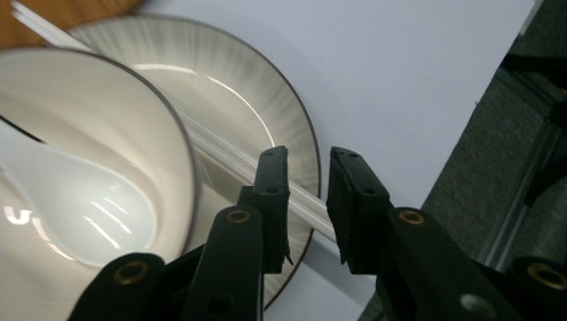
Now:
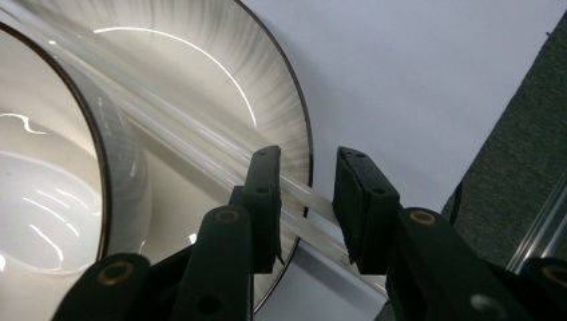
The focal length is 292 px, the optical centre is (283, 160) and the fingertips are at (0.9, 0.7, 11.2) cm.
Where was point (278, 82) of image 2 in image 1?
[296, 119]
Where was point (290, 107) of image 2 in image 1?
[304, 140]
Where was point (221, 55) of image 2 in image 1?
[249, 96]
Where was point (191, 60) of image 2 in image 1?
[223, 99]
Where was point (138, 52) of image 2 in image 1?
[180, 88]
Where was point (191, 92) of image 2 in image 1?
[222, 123]
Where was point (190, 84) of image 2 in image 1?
[222, 116]
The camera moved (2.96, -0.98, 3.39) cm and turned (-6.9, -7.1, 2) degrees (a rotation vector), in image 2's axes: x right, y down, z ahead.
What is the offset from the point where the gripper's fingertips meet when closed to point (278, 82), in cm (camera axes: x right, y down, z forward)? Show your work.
Same point in image 1: (296, 119)
Lens distortion: small
Corrected for the turn = (296, 119) rotated by (6.9, 7.1, -2) degrees = (331, 80)
Disparity in x = 331 − 278 = 53 px
Pixels from centre = 331 − 283 = 48 px
Depth = (focal length × move right − pixels from centre × move ahead) ÷ disparity = (292 × 2.96 − 48 × 3.39) ÷ 53 = (864.32 − 162.72) ÷ 53 = 701.6 ÷ 53 = 13.2 cm
Right of the camera = (x − centre x) × depth ÷ focal length = (278 − 283) × 13.2 ÷ 292 = -0.2 cm
Down from the camera = (y − centre y) × depth ÷ focal length = (82 − 160) × 13.2 ÷ 292 = -3.5 cm
From the fingertips = (right, down, depth) − fingertips = (-0.2, -3.5, 13.2) − (0.9, 0.7, 11.2) = (-1.1, -4.2, 2.0) cm
Between the fingers? no
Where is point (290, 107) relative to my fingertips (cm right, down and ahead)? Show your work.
Same point in image 1: (304, 140)
Lens distortion: small
Corrected for the turn = (304, 140) rotated by (6.9, 7.1, -2) degrees = (340, 102)
Disparity in x = 340 − 290 = 50 px
Pixels from centre = 340 − 283 = 57 px
Depth = (focal length × move right − pixels from centre × move ahead) ÷ disparity = (292 × 2.96 − 57 × 3.39) ÷ 50 = (864.32 − 193.23) ÷ 50 = 671.09 ÷ 50 = 13.4 cm
Right of the camera = (x − centre x) × depth ÷ focal length = (290 − 283) × 13.4 ÷ 292 = 0.3 cm
Down from the camera = (y − centre y) × depth ÷ focal length = (107 − 160) × 13.4 ÷ 292 = -2.4 cm
From the fingertips = (right, down, depth) − fingertips = (0.3, -2.4, 13.4) − (0.9, 0.7, 11.2) = (-0.6, -3.1, 2.2) cm
Between the fingers? no
